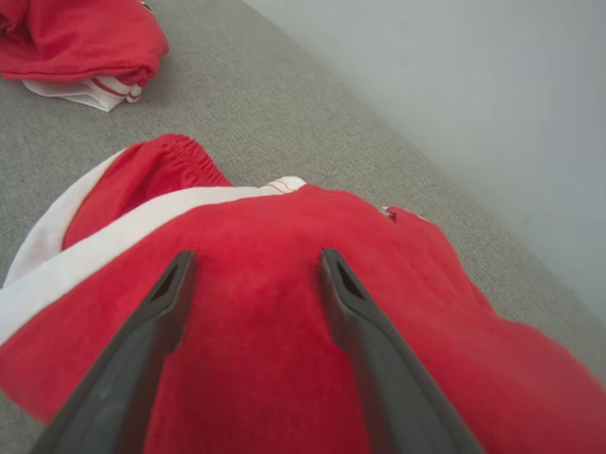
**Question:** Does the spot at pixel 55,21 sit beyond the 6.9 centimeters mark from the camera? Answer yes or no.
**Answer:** Yes

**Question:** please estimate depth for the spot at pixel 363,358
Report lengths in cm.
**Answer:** Approximately 7.3 centimeters

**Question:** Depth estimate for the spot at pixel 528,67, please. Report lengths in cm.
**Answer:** Approximately 30.1 centimeters

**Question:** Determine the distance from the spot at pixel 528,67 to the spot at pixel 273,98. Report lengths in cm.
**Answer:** Approximately 23.9 centimeters

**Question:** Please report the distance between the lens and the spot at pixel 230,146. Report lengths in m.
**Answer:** Approximately 0.202 meters

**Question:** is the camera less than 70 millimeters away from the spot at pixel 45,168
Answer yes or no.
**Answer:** No

